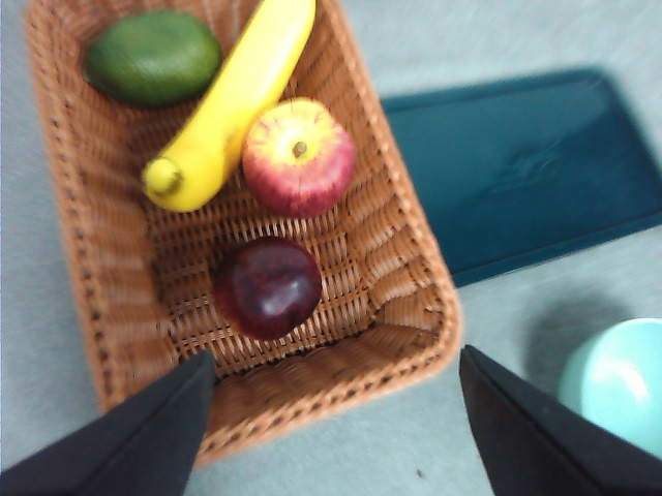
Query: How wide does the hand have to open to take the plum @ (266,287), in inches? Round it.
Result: 2 inches
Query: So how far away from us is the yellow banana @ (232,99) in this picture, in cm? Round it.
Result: Maybe 29 centimetres.
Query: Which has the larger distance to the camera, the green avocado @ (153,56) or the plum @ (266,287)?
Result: The green avocado is the more distant one.
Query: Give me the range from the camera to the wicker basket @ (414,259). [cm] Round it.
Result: 29 centimetres.
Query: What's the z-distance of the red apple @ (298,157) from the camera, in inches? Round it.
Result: Its depth is about 11 inches.
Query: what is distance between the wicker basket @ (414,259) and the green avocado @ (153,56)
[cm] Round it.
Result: Approximately 20 centimetres.
